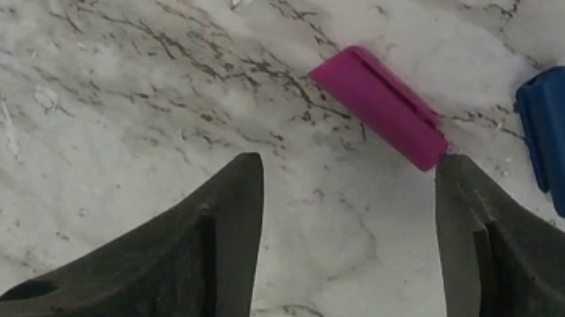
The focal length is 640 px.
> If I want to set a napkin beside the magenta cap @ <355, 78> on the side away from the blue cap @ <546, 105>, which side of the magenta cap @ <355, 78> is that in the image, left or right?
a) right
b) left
b) left
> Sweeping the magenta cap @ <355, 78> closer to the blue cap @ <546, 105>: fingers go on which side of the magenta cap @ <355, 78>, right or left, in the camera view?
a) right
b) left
b) left
